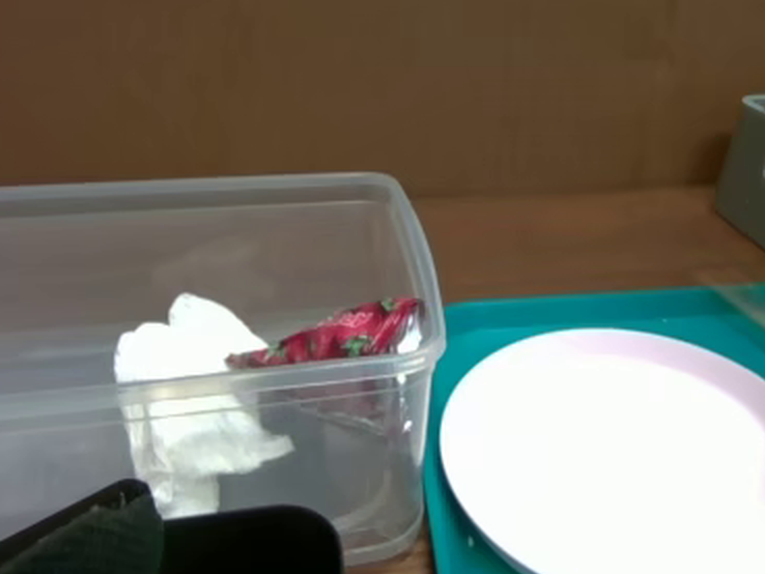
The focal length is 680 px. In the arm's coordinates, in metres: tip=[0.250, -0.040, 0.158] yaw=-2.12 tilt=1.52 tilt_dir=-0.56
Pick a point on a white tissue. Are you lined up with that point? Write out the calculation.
White tissue: pixel (200, 440)
Spot straight below the gripper: below the picture
Error right in the picture ~ -0.095 m
Error up in the picture ~ 0.114 m
Picture right, in the arm's axes = (cos(yaw), sin(yaw)) = (cos(-2.12), sin(-2.12)) = (-0.522, -0.853)
Picture up, in the arm's axes = (-sin(yaw), cos(yaw)) = (0.853, -0.522)
Move = error right * picture right + error up * picture up = -0.095 * (-0.522, -0.853) + 0.114 * (0.853, -0.522) = (0.147, 0.022) m
New position = tip + move = (0.250, -0.040) + (0.147, 0.022) = (0.397, -0.018) m
Distance to move = sqrt(0.147**2 + 0.022**2) = 0.149 m
Lined up (within 0.02 m)? 0.149 >= 0.02, so no
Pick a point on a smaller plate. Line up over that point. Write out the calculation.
Smaller plate: pixel (637, 465)
Spot straight below the gripper: below the picture
Error right in the picture ~ 0.085 m
Error up in the picture ~ 0.179 m
Picture right, in the arm's axes = (cos(yaw), sin(yaw)) = (cos(-2.12), sin(-2.12)) = (-0.522, -0.853)
Picture up, in the arm's axes = (-sin(yaw), cos(yaw)) = (0.853, -0.522)
Move = error right * picture right + error up * picture up = 0.085 * (-0.522, -0.853) + 0.179 * (0.853, -0.522) = (0.108, -0.166) m
New position = tip + move = (0.250, -0.040) + (0.108, -0.166) = (0.358, -0.206) m
Distance to move = sqrt(0.108**2 + (-0.166)**2) = 0.198 m
Lined up to begin with (within 0.02 m)? 0.198 >= 0.02, so no
